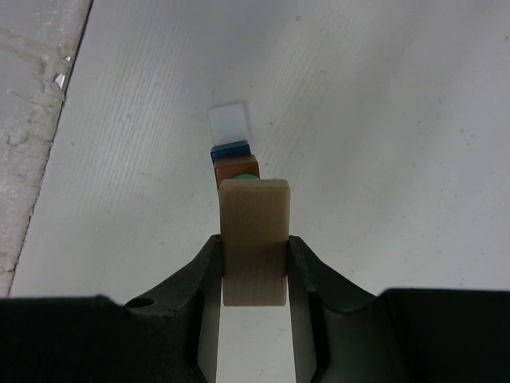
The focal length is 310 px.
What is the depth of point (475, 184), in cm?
31.6
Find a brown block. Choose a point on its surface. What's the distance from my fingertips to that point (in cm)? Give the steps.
Where the fingertips would meet: at (258, 234), depth ~ 14.9 cm
Brown block: at (253, 205), depth ~ 13.2 cm
Ahead = object depth - fingertip depth = 13.2 - 14.9 = -1.7 cm
Right of the fingertips ~ -0.2 cm
Down from the fingertips ~ -1.4 cm
Total distance = sqrt(ahead**2 + right**2 + down**2) = sqrt((-1.7)**2 + (-0.2)**2 + (-1.4)**2) = 2.2 cm
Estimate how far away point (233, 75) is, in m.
0.261
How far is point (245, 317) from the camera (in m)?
0.332
